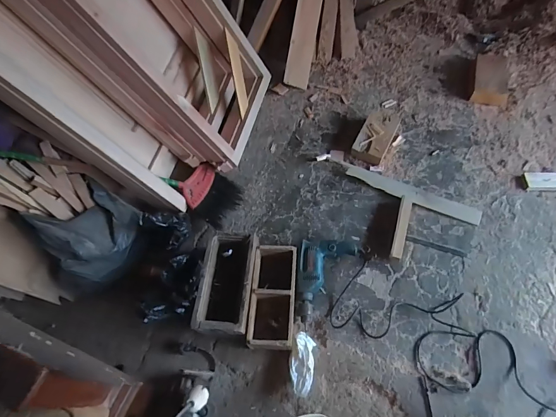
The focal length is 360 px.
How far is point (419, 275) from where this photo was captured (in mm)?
1173

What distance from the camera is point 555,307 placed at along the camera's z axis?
3.636ft

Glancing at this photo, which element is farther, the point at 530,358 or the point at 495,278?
the point at 495,278

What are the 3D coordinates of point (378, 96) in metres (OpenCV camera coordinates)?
(0.421, -0.466, 1.522)

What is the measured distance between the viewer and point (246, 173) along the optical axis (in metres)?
1.38

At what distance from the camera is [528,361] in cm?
103.3

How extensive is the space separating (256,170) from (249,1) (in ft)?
2.68

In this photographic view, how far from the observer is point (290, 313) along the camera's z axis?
106.4 centimetres

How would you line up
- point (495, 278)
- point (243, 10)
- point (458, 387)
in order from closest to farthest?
1. point (458, 387)
2. point (495, 278)
3. point (243, 10)

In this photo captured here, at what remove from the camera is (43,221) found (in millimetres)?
1053

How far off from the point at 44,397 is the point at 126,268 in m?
0.52

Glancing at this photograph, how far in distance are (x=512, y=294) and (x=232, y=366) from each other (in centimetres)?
87.9

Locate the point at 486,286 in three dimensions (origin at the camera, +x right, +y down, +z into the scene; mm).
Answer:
(650, 244, 1135)

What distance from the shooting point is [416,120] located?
4.758 feet

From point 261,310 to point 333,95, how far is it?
94.8 centimetres

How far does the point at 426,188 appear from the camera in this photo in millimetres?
1306

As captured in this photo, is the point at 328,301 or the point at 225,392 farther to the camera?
the point at 328,301

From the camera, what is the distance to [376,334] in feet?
3.62

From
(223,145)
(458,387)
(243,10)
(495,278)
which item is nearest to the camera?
(458,387)

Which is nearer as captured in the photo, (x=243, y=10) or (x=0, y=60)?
(x=0, y=60)

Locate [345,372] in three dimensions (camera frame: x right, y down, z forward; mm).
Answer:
(196, 477, 1059)

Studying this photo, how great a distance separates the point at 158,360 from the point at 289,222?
603mm

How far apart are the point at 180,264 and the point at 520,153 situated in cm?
127.8
